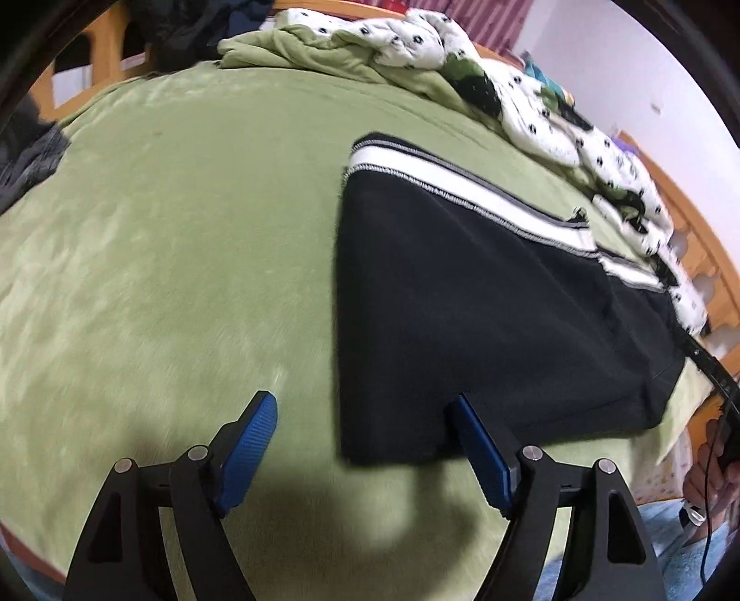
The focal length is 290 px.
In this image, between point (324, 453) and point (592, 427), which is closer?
point (324, 453)

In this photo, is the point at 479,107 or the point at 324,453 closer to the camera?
the point at 324,453

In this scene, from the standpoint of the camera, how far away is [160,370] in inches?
4.08

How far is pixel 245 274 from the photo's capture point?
0.144m

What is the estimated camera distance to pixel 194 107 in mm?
264

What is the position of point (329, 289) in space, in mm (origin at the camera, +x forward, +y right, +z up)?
(155, -19, 17)

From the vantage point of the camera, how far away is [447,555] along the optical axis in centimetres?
9.5

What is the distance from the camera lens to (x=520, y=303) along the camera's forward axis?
165 millimetres

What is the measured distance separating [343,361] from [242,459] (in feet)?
0.219

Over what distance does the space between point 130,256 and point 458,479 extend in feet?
0.726

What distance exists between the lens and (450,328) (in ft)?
0.458

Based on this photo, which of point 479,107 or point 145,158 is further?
point 479,107

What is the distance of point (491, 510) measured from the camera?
0.112m

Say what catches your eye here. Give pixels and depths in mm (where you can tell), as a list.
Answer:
- green blanket (184, 230): 148 mm
- grey garment (27, 167)

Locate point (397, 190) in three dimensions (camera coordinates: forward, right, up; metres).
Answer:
(0.179, 0.023, 0.089)

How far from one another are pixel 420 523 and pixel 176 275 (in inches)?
6.87

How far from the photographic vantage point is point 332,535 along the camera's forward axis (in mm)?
91

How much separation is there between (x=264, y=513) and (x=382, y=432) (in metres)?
0.060
